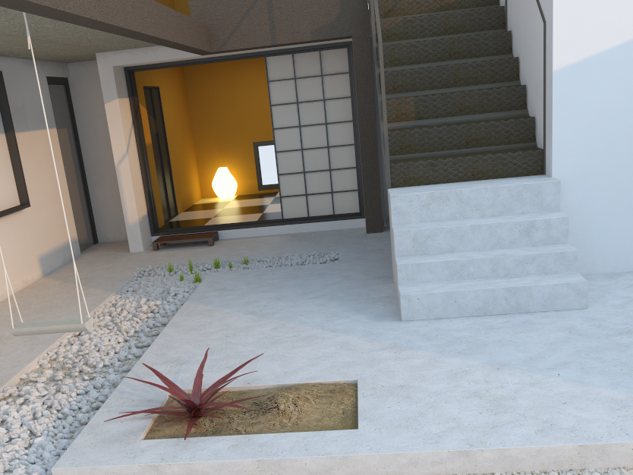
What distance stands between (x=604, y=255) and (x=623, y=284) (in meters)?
0.33

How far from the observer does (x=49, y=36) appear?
5428 mm

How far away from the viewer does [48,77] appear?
7606mm

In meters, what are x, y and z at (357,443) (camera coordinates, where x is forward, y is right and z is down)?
(2.83, 0.18, 0.89)

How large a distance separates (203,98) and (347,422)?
8131 mm

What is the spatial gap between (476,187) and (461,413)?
2121mm

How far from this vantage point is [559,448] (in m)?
2.69

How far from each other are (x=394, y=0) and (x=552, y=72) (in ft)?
6.71

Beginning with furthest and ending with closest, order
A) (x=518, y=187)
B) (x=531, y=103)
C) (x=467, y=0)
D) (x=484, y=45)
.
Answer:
(x=467, y=0) → (x=484, y=45) → (x=531, y=103) → (x=518, y=187)

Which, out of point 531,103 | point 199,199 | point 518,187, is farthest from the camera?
point 199,199

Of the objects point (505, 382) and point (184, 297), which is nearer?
point (505, 382)

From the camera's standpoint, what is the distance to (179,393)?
333cm

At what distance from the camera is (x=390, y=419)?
3.01 m

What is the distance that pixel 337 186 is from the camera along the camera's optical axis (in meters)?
7.87

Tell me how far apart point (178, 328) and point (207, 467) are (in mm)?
1899

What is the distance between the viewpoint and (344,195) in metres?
7.88

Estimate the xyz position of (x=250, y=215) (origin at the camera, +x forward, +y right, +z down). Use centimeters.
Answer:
(867, -86, -28)

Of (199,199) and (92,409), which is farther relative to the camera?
(199,199)

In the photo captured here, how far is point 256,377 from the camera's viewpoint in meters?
3.63

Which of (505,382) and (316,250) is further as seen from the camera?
(316,250)

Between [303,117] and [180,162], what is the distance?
2.63 m

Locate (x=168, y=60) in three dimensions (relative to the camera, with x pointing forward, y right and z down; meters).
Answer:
(7.33, -1.59, -1.90)

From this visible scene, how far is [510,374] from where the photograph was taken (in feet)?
11.1
